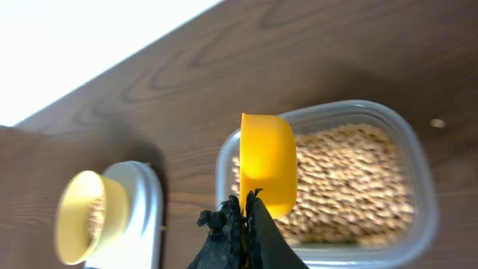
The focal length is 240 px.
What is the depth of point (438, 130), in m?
0.210
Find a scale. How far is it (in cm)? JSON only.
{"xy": [133, 252], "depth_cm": 33.4}
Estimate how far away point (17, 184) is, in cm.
70.2
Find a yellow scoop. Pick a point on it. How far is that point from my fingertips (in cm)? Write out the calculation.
Where the fingertips would meet: pixel (236, 222), depth ≈ 9.5 cm
Yellow scoop: pixel (267, 158), depth ≈ 11.9 cm
Ahead = object depth - fingertip depth = 11.9 - 9.5 = 2.4 cm
Right of the fingertips ≈ 1.5 cm
Down from the fingertips ≈ -2.3 cm
Straight-line distance = √(ahead² + right² + down²) = √(2.4² + 1.5² + (-2.3)²) = 3.6 cm
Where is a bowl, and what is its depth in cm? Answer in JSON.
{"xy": [88, 186], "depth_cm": 36.5}
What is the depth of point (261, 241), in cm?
6.4
